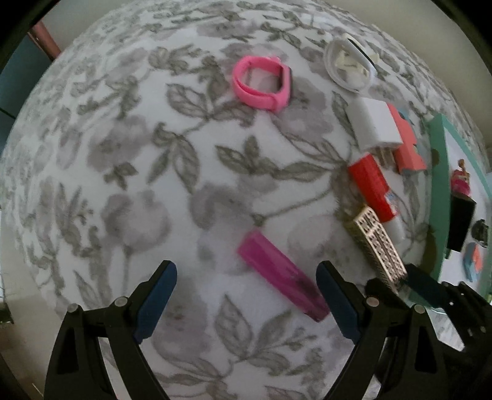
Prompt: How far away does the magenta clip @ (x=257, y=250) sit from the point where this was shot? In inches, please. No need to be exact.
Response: The magenta clip @ (x=257, y=250) sits about 5 inches away.

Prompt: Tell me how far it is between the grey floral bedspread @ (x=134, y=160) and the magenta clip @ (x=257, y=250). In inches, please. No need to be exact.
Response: roughly 5 inches

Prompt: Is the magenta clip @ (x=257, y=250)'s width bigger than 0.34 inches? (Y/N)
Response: Y

